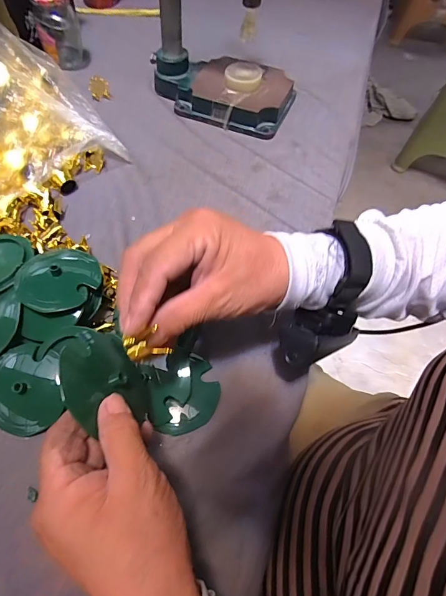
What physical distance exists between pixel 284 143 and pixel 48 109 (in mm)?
311

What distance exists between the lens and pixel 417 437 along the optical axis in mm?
242

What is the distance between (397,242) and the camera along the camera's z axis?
288 mm

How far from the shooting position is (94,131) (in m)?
0.459

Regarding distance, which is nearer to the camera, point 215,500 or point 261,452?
point 215,500

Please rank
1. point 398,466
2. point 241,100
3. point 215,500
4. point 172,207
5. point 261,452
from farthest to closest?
point 241,100
point 172,207
point 261,452
point 215,500
point 398,466

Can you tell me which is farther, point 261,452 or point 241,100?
point 241,100

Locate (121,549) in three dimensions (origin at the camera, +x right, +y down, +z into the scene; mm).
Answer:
(-48, 119, 162)

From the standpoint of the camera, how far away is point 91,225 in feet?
1.395

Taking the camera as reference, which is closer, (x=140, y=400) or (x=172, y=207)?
(x=140, y=400)

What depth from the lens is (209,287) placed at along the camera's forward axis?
0.758ft

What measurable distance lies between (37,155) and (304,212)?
323 mm

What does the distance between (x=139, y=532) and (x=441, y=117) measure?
179.1 centimetres

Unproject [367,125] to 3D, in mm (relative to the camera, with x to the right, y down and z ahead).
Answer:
(670, -804, 1911)

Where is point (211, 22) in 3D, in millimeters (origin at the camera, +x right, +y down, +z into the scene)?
(-26, -499, 725)

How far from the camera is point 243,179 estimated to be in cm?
49.0

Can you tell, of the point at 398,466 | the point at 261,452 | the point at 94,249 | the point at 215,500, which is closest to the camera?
the point at 398,466

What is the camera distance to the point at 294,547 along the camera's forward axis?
11.55 inches

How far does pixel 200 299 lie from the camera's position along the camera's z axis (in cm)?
23.2

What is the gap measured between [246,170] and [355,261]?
0.272m

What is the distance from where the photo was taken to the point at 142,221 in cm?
43.4

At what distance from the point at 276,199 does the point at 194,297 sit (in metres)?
0.281

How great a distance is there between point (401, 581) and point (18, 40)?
672 millimetres
